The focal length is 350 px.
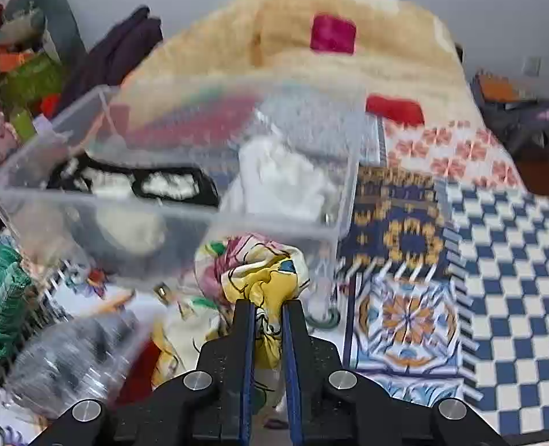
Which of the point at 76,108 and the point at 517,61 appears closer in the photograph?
the point at 76,108

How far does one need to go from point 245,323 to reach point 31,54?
6.085 ft

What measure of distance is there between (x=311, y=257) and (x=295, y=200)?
0.065 metres

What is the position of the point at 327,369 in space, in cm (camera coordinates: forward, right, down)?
(8.3, 1.3, 3.7)

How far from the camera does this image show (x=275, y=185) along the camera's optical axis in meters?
0.221

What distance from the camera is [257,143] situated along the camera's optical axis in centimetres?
25.3

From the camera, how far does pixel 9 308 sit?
170 millimetres

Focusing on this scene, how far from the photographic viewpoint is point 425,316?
0.189m

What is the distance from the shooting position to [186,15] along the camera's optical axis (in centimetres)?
138.7

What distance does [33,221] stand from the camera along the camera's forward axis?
0.212m

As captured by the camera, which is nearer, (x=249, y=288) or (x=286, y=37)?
(x=249, y=288)

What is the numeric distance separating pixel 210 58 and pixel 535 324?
0.701m

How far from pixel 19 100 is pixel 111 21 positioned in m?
0.593

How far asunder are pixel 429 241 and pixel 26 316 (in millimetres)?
296

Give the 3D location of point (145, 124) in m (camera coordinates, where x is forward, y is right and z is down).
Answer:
(0.332, -0.129, -0.099)

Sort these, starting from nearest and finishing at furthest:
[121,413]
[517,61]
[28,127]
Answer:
[121,413], [28,127], [517,61]

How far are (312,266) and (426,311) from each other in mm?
84

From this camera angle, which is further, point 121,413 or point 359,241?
point 359,241

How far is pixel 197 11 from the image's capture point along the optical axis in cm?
136.6

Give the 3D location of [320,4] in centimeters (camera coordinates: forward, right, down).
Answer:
(61.7, 9.6, -44.0)

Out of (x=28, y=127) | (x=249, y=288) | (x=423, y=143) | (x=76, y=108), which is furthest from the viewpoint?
(x=28, y=127)

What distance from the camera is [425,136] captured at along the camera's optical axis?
42.3 centimetres

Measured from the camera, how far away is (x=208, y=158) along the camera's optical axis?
0.330 m
